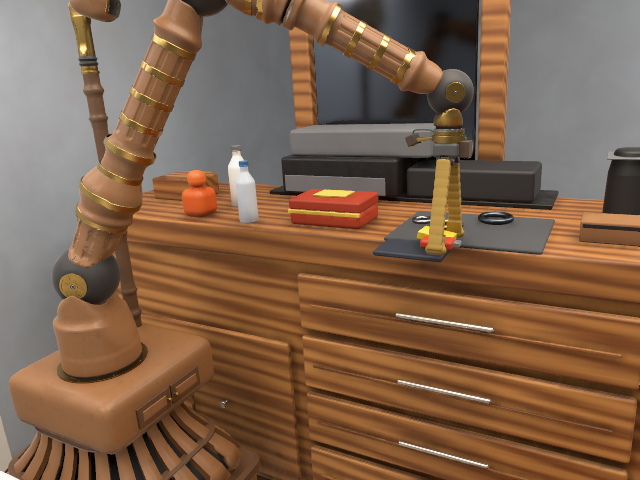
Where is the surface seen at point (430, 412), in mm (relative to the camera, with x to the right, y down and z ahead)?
(292, 455, 1416)

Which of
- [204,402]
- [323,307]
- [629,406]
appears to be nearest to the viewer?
[629,406]

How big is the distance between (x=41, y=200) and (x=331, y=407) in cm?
138.5

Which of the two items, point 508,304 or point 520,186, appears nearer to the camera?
point 508,304

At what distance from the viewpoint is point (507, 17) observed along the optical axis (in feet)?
5.223

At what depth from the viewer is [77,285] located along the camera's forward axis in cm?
119.4

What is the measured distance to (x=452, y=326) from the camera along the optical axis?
1.315 metres

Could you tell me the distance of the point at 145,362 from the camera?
130.4cm

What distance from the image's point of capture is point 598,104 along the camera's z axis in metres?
3.150

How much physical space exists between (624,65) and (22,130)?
306.8cm

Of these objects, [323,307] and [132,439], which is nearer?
[132,439]

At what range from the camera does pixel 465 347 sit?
1.314 meters

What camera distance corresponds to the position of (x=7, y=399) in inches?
79.96

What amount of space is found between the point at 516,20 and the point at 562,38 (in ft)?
0.948

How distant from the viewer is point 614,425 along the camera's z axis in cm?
119.8

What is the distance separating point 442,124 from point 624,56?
8.305 feet

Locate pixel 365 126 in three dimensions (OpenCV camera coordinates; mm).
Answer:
(153, -381, 1801)

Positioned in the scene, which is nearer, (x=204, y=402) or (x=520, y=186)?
(x=520, y=186)

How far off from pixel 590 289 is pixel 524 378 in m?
0.273

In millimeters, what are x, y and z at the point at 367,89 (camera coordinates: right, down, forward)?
(165, -524, 1869)

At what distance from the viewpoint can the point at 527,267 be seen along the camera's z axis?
46.97 inches

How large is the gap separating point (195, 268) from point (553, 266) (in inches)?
41.41

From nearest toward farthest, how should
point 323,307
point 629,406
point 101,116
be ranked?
1. point 629,406
2. point 101,116
3. point 323,307
